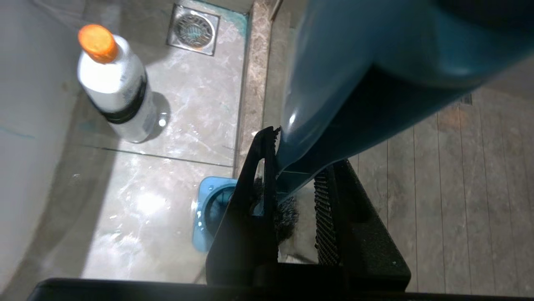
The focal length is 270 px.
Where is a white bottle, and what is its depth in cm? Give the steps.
Pixel: (112, 73)
Edge pixels: (90, 97), (143, 65)
Apparent size = √((143 − 90)² + (97 − 65)²) = 62 px
Physical size ≈ 7.3 cm
Depth = focal length × physical size ÷ apparent size = 270 × 7.3 ÷ 62 = 31.8 cm
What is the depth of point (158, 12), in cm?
56.9
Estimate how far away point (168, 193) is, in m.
0.51
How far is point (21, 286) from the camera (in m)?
0.42
